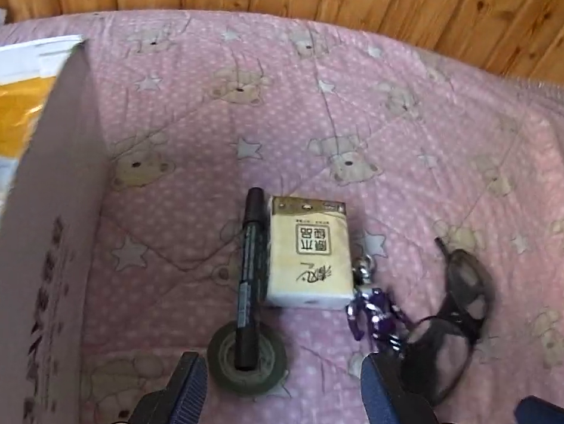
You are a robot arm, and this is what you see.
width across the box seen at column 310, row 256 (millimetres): 53
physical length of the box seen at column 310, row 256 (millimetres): 75
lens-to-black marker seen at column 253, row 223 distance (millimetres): 252
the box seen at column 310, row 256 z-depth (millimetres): 237
